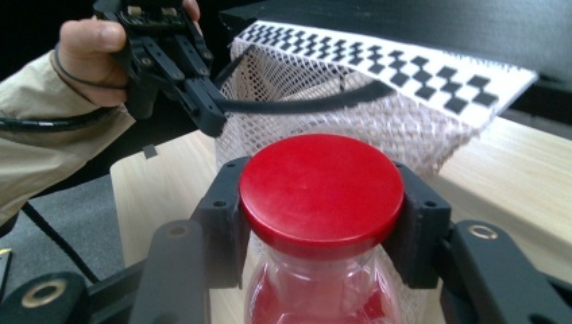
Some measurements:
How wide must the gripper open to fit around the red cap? 1.6 inches
